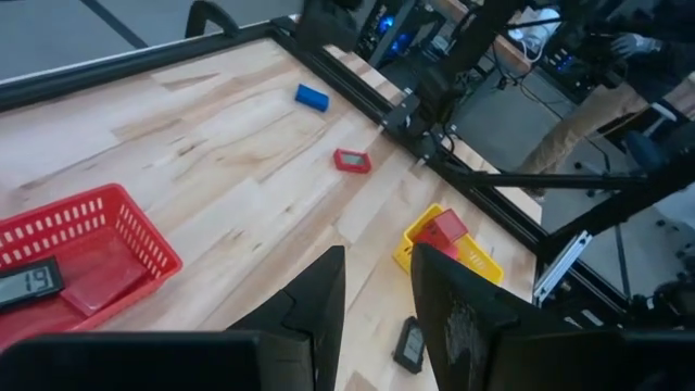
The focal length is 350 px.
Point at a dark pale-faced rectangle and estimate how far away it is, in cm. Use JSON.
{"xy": [27, 285], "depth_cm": 30.0}
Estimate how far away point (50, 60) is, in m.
1.493
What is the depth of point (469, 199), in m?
0.731
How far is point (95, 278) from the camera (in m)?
0.335
